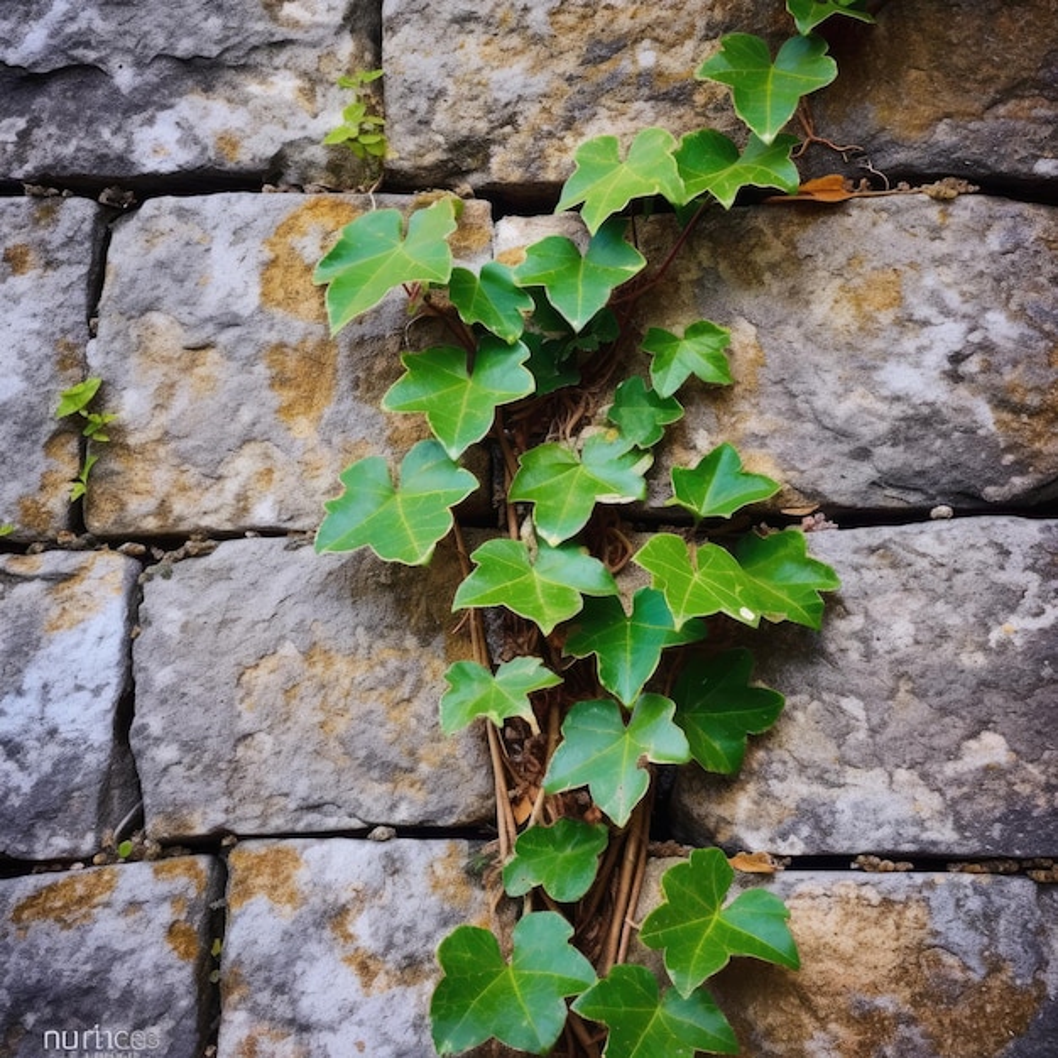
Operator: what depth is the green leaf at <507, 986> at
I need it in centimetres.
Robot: About 55.7 cm.
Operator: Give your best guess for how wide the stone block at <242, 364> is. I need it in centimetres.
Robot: About 17.8 cm.
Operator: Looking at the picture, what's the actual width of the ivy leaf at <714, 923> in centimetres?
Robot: About 5.8 cm.
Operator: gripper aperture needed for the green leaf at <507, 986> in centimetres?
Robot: About 6.5 cm.
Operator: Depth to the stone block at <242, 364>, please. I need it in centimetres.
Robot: About 64.1 cm.
